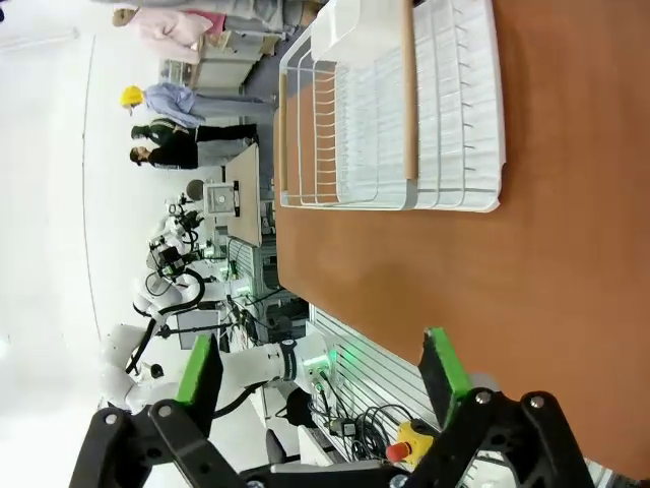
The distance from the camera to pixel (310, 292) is 1.037 metres.
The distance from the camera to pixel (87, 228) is 3.531 metres.
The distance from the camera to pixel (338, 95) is 0.796 metres.
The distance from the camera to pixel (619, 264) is 0.273 metres.
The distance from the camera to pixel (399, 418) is 0.790 metres.
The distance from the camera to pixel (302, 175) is 1.035 metres.
